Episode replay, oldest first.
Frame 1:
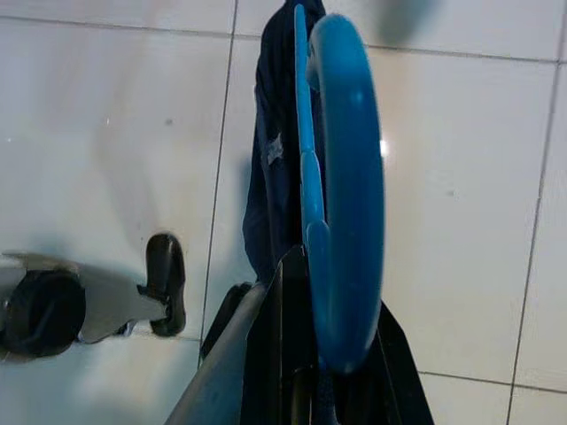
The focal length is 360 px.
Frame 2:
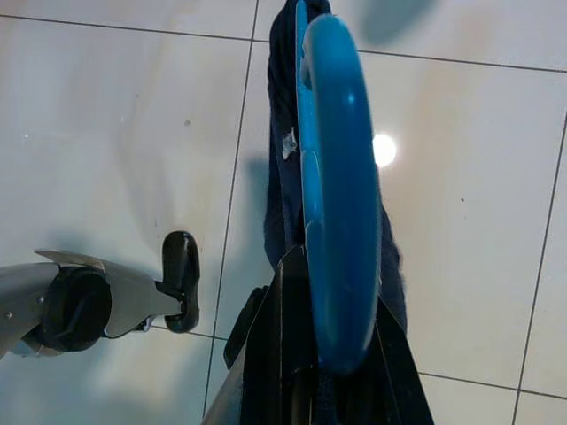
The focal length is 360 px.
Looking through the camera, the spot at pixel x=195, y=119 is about 67.2 cm away.
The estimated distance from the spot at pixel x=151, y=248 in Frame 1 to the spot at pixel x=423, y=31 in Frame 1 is 63.5 cm.
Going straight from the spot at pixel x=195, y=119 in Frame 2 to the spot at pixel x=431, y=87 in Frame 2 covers 43.9 cm.
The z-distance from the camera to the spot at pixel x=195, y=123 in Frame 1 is 65.6 cm.
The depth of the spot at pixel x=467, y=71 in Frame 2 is 63.5 cm.
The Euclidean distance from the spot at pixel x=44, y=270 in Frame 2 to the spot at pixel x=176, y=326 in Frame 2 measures 37.2 cm.
